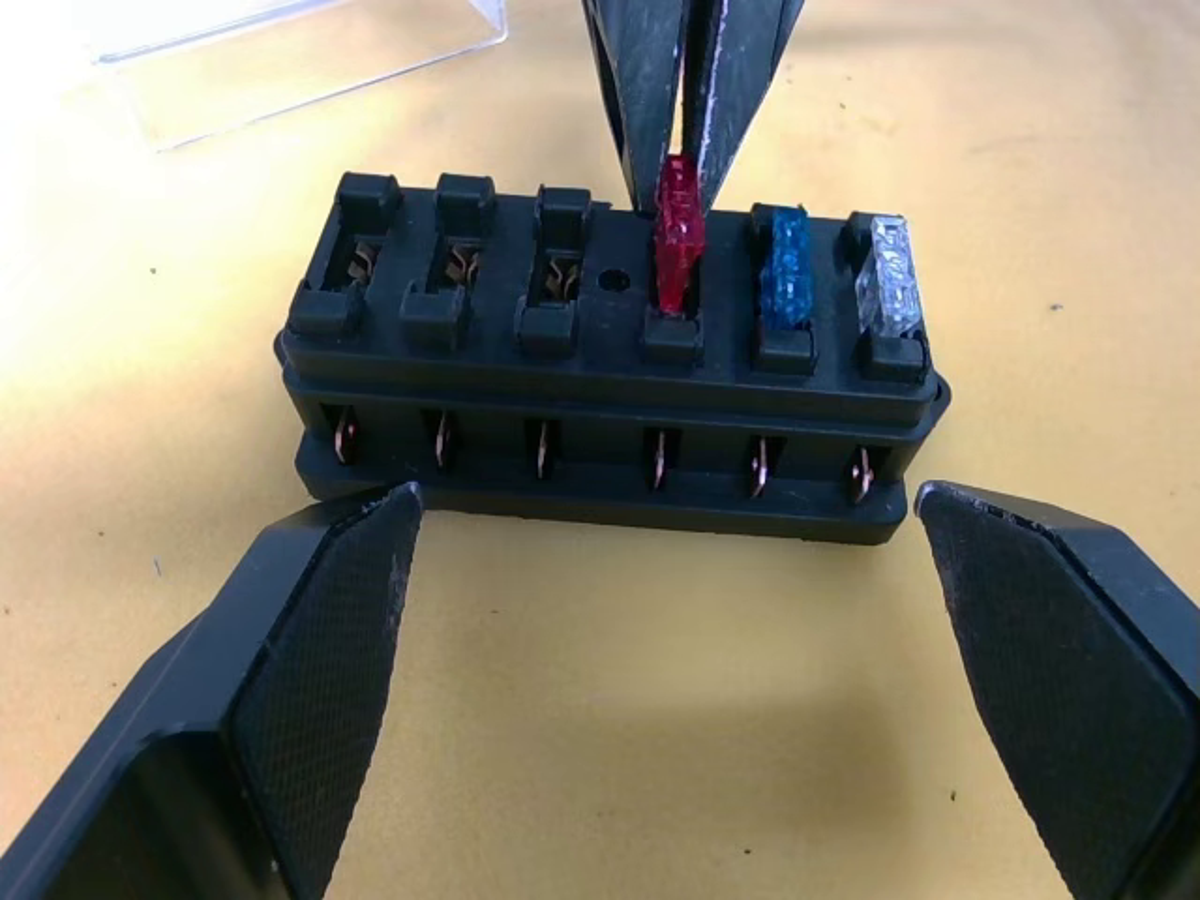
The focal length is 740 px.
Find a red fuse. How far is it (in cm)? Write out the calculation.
Location: (681, 220)
Edges: (679, 156), (679, 314)
Apparent size = 314 - 156 = 158 px
True size ~ 2.1 cm
Depth = focal length * true size / apparent size = 740 * 2.1 / 158 = 9.8 cm
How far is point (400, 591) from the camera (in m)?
0.09
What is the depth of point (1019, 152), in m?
0.17
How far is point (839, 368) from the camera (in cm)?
10.2
